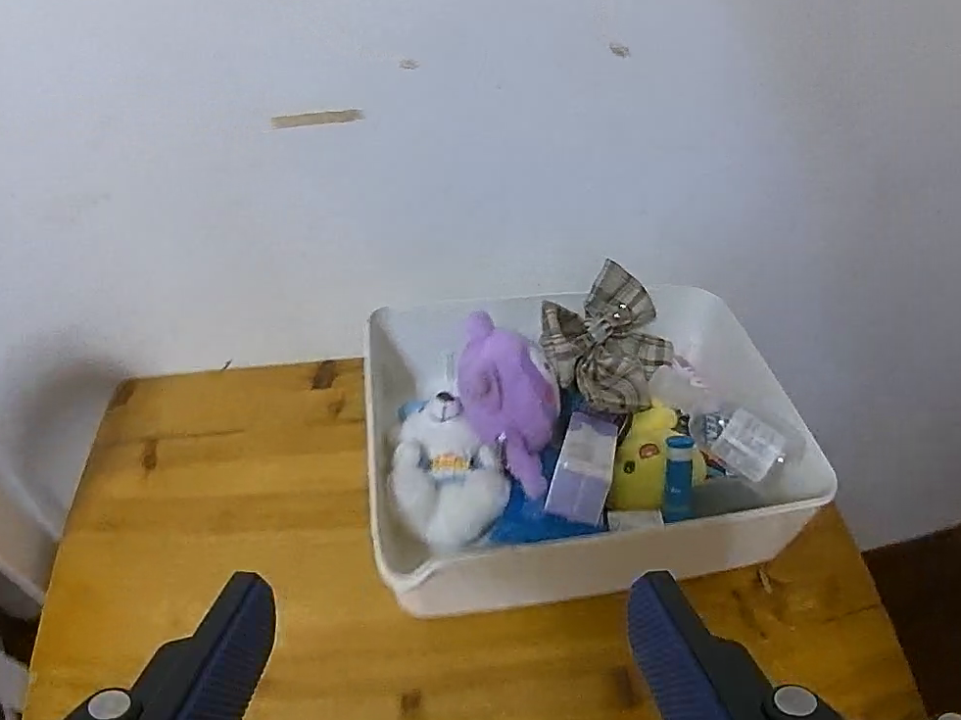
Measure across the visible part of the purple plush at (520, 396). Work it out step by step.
True span: about 6.0 cm
Opposite edges: (470, 428), (551, 378)
Span in pixels = sqrt((551 - 470)^2 + (428 - 378)^2) = 95 px
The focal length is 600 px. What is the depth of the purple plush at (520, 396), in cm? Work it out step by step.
Depth = focal length * true span / span in pixels = 600 * 6.0 / 95 = 37.9 cm
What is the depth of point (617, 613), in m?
0.359
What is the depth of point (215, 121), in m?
0.371
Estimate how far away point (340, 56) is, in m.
0.345
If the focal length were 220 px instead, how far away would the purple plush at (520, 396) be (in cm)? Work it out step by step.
Depth = focal length * true span / span in pixels = 220 * 6.0 / 95 = 13.9 cm
